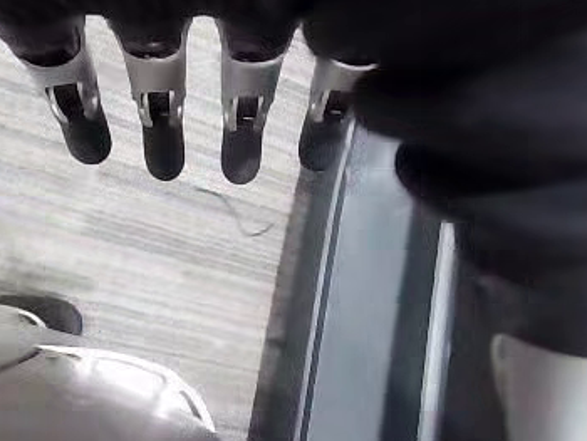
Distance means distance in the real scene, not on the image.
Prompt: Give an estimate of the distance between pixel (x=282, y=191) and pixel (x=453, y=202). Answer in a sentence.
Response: It comes to 59.9 centimetres.

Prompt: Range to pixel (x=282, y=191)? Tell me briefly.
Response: 66.9 centimetres or so.

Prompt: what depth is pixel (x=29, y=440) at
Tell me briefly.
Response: Somewhere near 11.3 centimetres.

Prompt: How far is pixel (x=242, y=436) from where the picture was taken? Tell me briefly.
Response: About 59.0 centimetres.

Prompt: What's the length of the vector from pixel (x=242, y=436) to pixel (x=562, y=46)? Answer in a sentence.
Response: I'd say 60.9 centimetres.

